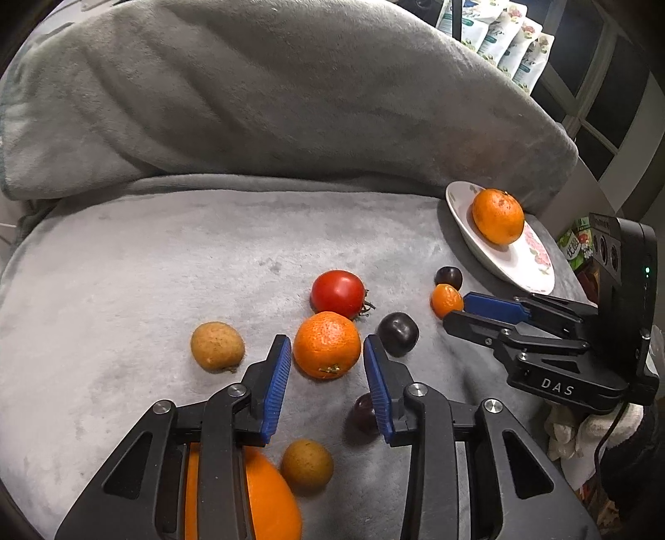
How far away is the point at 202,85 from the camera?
0.13 m

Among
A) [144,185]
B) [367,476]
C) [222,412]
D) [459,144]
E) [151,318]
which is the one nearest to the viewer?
[222,412]

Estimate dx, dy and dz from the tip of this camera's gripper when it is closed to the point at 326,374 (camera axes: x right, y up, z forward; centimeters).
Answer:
(0.0, -1.6, -0.3)

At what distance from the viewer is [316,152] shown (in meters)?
0.21

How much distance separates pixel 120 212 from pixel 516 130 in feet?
1.50

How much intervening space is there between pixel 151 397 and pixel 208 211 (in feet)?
0.50

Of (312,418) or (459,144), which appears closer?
(312,418)

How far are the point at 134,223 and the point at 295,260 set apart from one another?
145mm

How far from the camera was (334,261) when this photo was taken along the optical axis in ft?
0.64

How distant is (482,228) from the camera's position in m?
0.26

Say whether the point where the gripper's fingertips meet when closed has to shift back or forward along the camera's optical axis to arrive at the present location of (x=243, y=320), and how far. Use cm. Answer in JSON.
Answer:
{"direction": "forward", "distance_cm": 2.0}

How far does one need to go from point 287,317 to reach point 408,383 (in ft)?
0.31

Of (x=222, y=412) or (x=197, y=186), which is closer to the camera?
(x=222, y=412)

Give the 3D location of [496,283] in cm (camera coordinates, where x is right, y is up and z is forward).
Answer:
(18.1, -0.8, 23.1)

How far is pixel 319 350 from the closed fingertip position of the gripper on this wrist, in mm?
9

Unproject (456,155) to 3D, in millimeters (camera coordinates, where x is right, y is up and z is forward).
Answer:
(147, 138, 244)

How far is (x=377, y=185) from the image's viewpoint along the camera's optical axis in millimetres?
270

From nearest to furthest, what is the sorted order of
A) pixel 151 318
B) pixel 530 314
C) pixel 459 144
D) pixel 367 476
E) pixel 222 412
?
pixel 222 412
pixel 367 476
pixel 151 318
pixel 530 314
pixel 459 144

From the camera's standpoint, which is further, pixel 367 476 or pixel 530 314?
pixel 530 314

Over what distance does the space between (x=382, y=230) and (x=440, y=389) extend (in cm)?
14.6

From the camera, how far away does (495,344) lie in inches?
5.14

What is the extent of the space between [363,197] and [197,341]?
0.21 meters

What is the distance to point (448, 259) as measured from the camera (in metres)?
0.23

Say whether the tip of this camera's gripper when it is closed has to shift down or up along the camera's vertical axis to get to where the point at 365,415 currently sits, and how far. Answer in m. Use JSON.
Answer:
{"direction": "down", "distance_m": 0.039}

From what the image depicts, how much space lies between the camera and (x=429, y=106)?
183 millimetres

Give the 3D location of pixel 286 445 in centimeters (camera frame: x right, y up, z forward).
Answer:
(-2.2, -9.1, 11.4)

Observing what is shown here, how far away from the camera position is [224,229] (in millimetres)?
188
